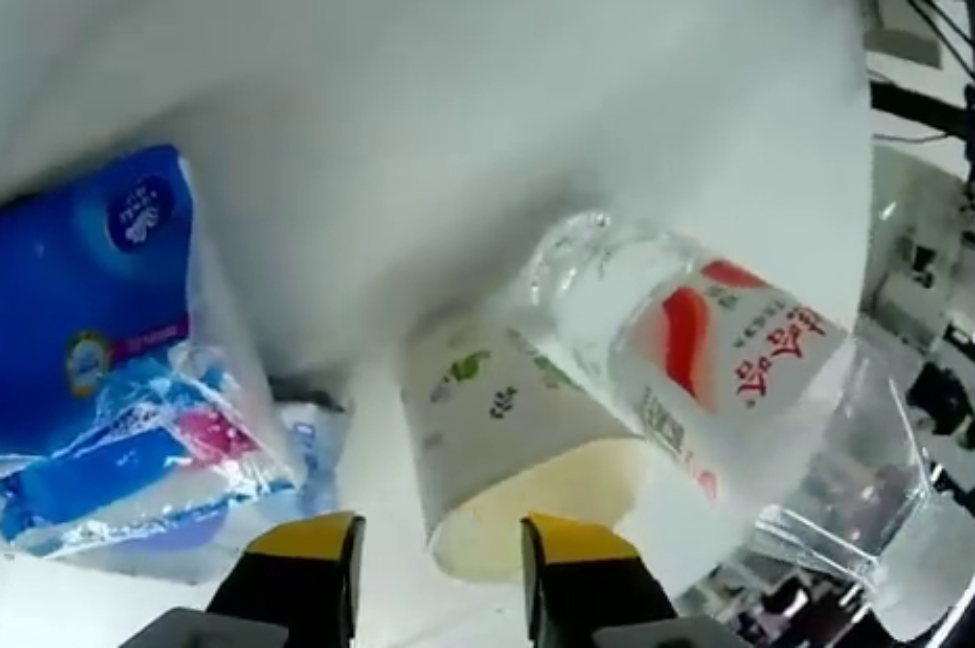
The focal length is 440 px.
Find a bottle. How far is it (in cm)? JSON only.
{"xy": [768, 402], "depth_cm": 7.3}
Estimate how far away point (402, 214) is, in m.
0.143
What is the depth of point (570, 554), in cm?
8.3
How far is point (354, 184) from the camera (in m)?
0.134
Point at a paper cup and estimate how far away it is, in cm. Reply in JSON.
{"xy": [511, 444], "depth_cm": 10.0}
